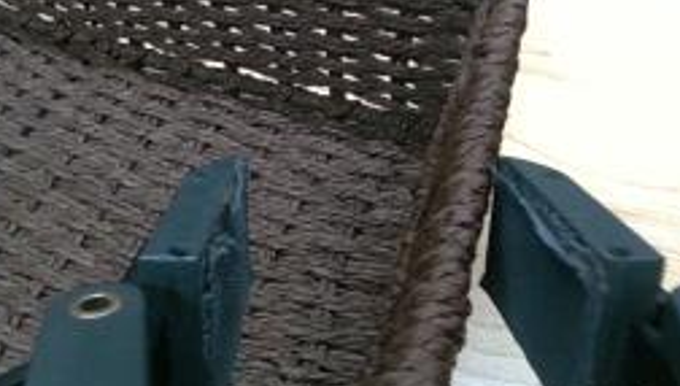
Operator: Does the gap between the lens and the basket near (470, 98) exceed 8.6 centimetres? (yes/no)
Robot: yes
Operator: Which of pixel (79, 330) and pixel (255, 379) is at the greater distance from the camera?
Robot: pixel (255, 379)
Operator: Pixel (638, 182) is how far from the camera, in centimeters? Roughly is fine. Spell it out.
Robot: twenty-five centimetres
Operator: Need depth of pixel (654, 279) from the camera. Report lengths in centimeters. Roughly is fine. Spell it out.
Robot: seven centimetres
Operator: How far is pixel (209, 349) from me, looking through this camera, in centimeters? Roughly is fine. Spell it out.
Robot: eight centimetres
Operator: In this picture, how far from the camera is pixel (128, 346), in centimeters? Roughly is fine. Spell it out.
Robot: six centimetres
